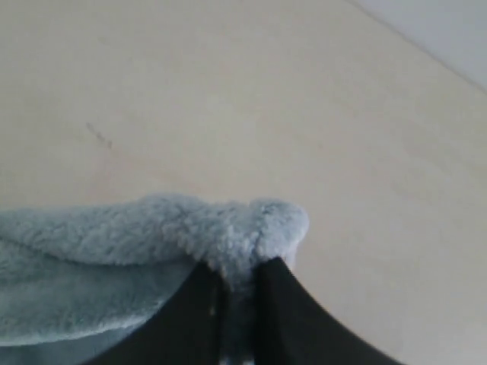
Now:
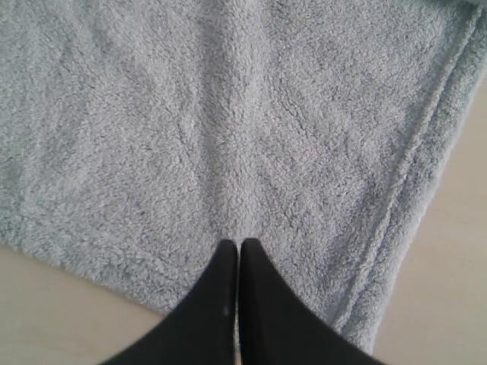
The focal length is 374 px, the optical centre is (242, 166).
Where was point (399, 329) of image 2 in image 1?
out of view
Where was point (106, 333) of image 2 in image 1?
out of view
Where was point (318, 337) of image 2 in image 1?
on the gripper
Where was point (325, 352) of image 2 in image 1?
on the gripper
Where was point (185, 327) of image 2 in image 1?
on the gripper
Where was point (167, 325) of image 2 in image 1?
on the gripper
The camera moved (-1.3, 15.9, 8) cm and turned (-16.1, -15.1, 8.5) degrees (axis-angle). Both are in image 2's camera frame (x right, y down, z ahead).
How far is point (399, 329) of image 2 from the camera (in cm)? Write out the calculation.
Match in image 1: out of view, so can't triangulate
Depth ≈ 20.3 cm
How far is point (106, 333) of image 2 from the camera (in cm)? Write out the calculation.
Match in image 1: out of view, so can't triangulate
Depth ≈ 19.3 cm
